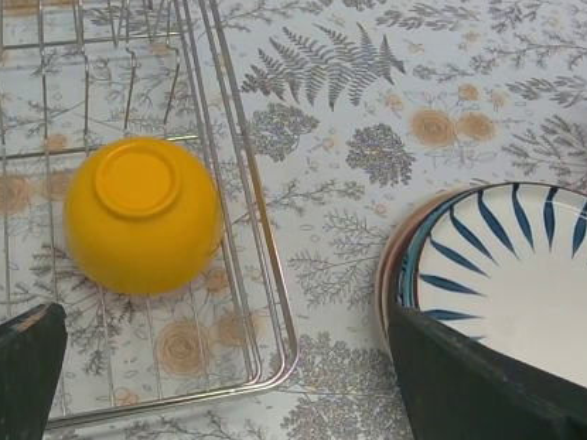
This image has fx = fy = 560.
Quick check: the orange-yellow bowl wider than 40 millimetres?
yes
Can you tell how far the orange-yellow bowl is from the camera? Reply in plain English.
331 millimetres or so.
